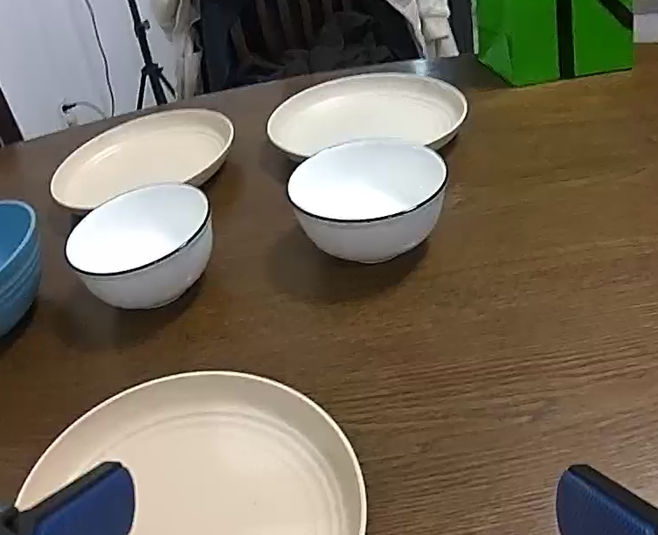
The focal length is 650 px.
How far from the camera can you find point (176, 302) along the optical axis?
493 millimetres

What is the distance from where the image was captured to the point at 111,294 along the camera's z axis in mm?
449

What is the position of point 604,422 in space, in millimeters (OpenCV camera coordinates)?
(159, 88, 344)

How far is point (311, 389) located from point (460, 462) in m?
0.107

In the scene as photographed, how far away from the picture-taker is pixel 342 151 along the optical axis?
20.38 inches

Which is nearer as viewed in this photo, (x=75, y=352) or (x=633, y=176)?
(x=75, y=352)

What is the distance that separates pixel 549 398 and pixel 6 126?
1.299 m

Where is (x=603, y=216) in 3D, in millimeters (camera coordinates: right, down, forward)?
(223, -44, 497)

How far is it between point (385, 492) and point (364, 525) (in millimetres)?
24

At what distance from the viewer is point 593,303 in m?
0.421

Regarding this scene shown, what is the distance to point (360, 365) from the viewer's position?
16.21 inches

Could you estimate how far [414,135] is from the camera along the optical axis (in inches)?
25.01

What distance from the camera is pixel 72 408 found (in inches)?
16.49

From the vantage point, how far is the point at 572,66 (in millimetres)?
714

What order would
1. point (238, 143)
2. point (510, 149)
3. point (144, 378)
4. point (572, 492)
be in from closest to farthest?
point (572, 492)
point (144, 378)
point (510, 149)
point (238, 143)

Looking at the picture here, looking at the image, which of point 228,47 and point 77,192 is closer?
point 77,192

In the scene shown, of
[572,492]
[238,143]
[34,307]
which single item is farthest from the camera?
[238,143]

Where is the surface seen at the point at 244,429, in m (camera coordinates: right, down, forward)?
(-0.050, 0.094, 0.369)

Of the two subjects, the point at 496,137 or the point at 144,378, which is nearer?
the point at 144,378

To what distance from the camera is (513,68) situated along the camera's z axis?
0.706 meters

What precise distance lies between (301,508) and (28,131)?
1.481 metres

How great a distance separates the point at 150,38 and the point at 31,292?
60.64 inches

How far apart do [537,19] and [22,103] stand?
1313 mm
